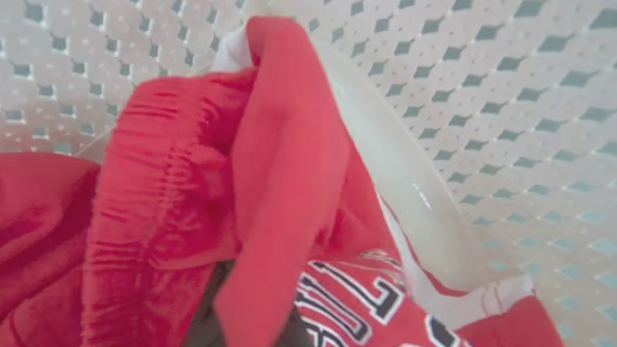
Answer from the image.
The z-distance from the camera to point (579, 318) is 13.5 centimeters.
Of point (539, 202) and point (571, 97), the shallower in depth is point (571, 97).
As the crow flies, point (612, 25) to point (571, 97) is 1.9 centimeters.
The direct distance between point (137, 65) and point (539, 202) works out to 13.8 centimeters.
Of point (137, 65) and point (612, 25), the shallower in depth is point (612, 25).
